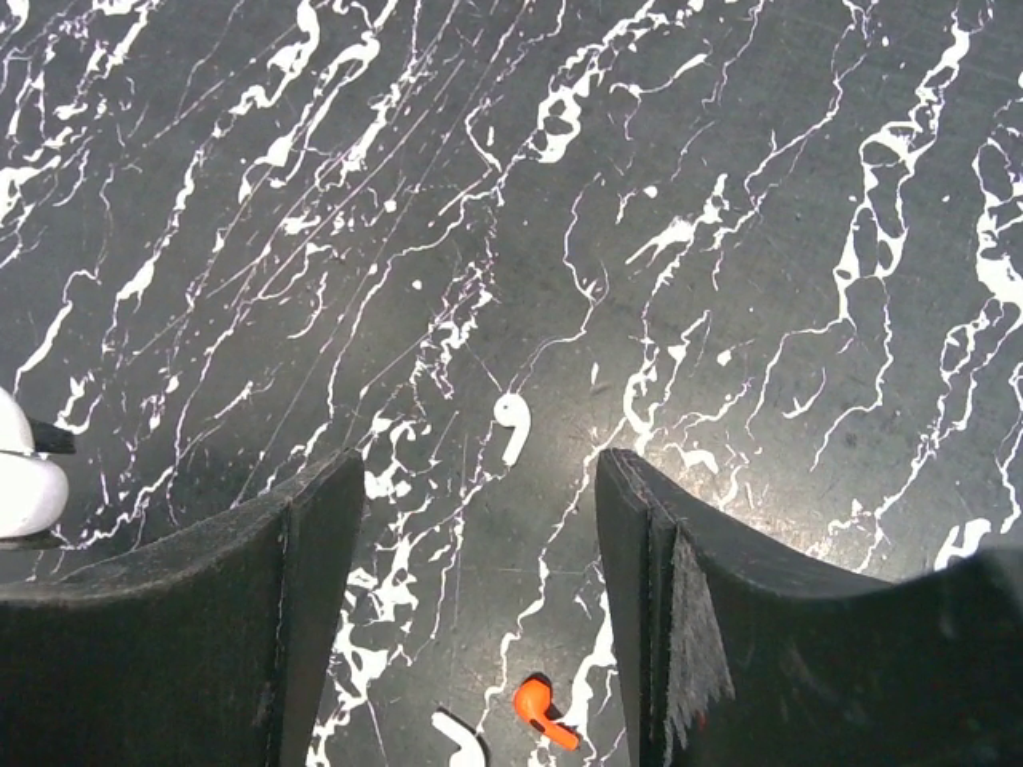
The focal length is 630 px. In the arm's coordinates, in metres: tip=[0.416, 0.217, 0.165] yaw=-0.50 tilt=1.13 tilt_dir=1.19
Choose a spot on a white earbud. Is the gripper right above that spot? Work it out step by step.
White earbud: at (509, 408)
Where the gripper would land: (559, 500)
Error right in the image ≈ -0.023 m
Error up in the image ≈ 0.043 m
Image right, in the arm's axes = (cos(yaw), sin(yaw)) = (cos(-0.50), sin(-0.50)) = (0.878, -0.479)
Image up, in the arm's axes = (-sin(yaw), cos(yaw)) = (0.479, 0.878)
Move = error right × image right + error up × image up = -0.023 × (0.878, -0.479) + 0.043 × (0.479, 0.878) = (0.000, 0.049) m
Target = tip + move = (0.416, 0.217) + (0.000, 0.049) = (0.416, 0.266) m
Distance to move = √(0.000² + 0.049²) = 0.049 m
Lined up (within 0.02 m)? 0.049 ≥ 0.02, so no
